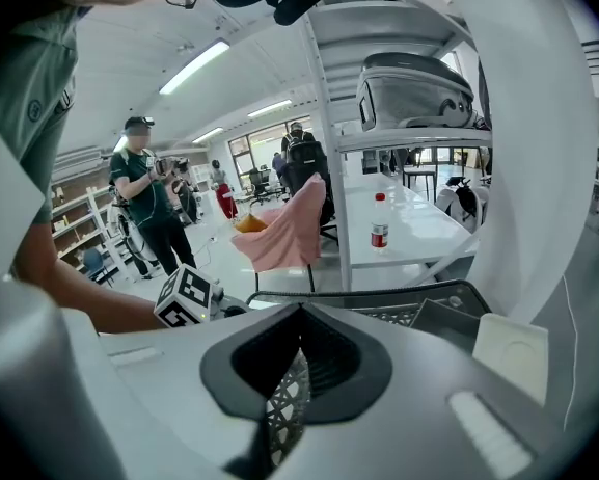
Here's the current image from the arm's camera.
does the pink cloth at (x=284, y=231) sit further than 200 cm away from the lens
True or false?
False
how far apart the pink cloth at (x=284, y=231) and the spot at (x=167, y=148)
~612.8 cm
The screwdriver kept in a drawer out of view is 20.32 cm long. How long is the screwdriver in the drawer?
The screwdriver is 20.32 cm long.
Would you say the spot at (x=306, y=207) sits under 200 cm away from the camera? True or false?
True
What's the distance from my viewpoint to the spot at (x=347, y=143)?
~34.3 cm
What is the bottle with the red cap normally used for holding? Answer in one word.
Drinks
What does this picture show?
It shows a bright indoor workspace seen from a gripper's camera, with white shelving, a pink cloth draped over a chair, and several people in the background.
